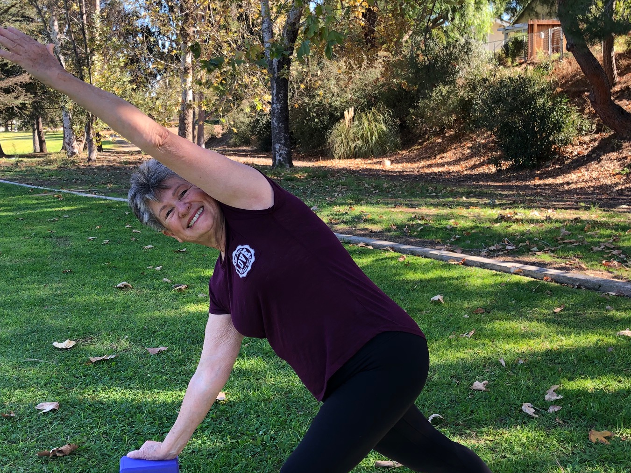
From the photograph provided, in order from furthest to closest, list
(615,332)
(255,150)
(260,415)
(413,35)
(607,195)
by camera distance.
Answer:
(255,150) > (413,35) > (607,195) > (615,332) > (260,415)

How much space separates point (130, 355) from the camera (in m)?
4.82

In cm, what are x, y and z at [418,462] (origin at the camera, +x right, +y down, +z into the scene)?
(37, 81, 239)

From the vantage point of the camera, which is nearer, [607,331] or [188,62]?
[607,331]

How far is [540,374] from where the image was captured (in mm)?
4321

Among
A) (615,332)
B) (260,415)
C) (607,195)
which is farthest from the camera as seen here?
(607,195)

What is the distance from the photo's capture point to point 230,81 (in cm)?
1456

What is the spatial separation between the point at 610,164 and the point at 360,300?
1429 cm

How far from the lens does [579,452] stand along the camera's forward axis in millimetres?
3459

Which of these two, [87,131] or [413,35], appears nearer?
[413,35]

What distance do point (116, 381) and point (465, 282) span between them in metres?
3.51

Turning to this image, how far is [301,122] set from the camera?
81.2 ft

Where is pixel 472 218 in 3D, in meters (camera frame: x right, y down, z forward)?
(2.23, -0.25, 9.72)

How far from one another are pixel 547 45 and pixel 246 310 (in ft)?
84.9

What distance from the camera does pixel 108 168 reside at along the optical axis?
20607 millimetres

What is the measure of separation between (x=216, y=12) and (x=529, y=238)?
1024 centimetres

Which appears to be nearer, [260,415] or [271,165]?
[260,415]

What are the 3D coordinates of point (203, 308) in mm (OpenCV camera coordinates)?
(-996, 645, 5916)

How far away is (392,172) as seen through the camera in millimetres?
18313

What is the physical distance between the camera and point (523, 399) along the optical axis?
4.02 m

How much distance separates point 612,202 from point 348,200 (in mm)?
4400

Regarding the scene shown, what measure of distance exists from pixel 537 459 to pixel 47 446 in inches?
102

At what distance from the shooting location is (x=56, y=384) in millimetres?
4328
